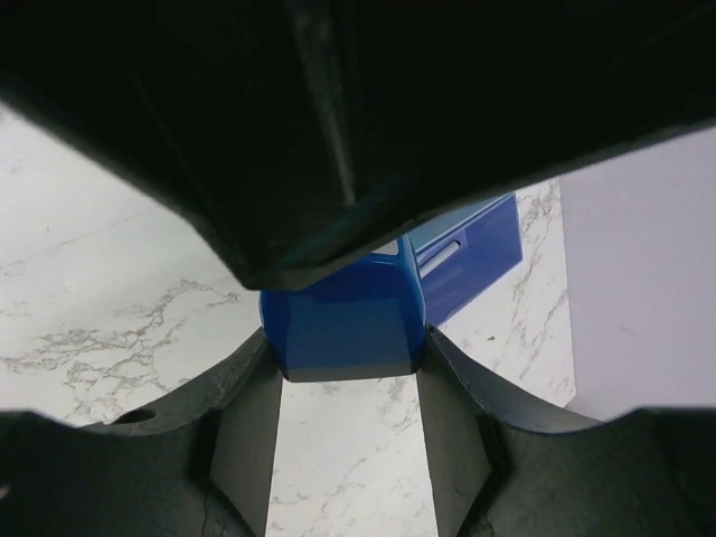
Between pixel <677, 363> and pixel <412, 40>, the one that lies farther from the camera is pixel <677, 363>.
